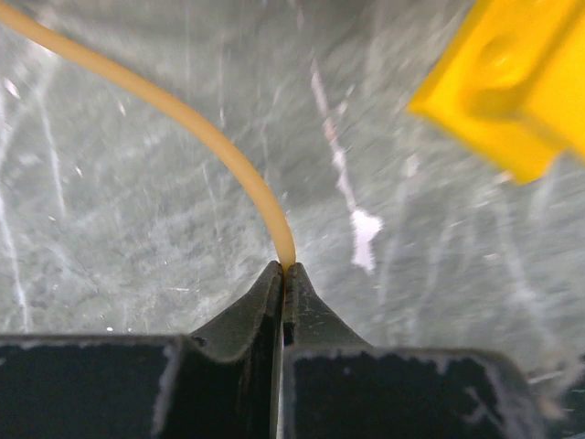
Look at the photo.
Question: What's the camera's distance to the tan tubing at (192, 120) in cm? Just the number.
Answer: 18.9

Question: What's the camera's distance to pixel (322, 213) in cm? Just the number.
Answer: 21.0

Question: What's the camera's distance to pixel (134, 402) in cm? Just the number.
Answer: 3.2

